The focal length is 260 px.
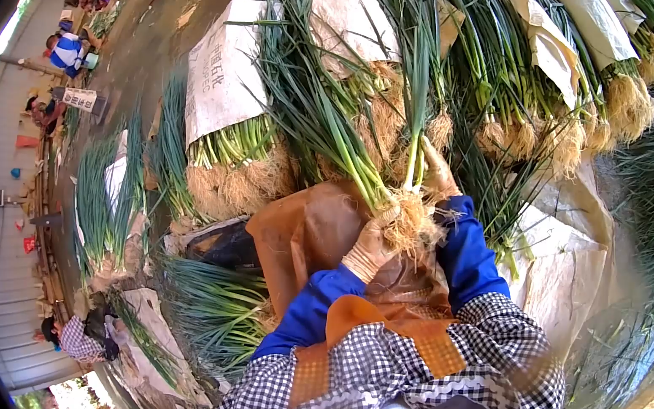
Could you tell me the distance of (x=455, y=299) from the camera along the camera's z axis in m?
0.399

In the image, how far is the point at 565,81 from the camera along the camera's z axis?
1.302 feet

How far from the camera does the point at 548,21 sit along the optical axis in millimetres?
364

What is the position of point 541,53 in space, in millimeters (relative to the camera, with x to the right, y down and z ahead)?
(531, -385, 398)

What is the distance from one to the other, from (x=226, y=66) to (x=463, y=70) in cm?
70.4

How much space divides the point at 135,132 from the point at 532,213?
2.219m

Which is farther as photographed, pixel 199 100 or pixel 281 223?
pixel 199 100

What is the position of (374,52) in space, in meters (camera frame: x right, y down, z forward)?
(0.112, -0.385, 0.568)

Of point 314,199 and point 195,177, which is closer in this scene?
point 314,199

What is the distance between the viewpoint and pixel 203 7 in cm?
122.4

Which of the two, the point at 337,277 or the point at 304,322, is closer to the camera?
the point at 304,322

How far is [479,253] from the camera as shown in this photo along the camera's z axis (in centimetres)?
41.0

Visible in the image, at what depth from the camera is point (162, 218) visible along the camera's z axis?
1.276 m

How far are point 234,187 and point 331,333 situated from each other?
0.507 meters

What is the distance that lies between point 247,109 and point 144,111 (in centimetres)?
131.5

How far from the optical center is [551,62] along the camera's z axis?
0.395 meters

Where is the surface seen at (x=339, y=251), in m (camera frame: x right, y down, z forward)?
(0.023, 0.092, 0.501)

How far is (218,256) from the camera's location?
100.0cm

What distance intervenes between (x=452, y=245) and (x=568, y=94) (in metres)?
0.536

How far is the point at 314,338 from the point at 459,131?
0.586 meters

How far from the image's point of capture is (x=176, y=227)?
0.991 m
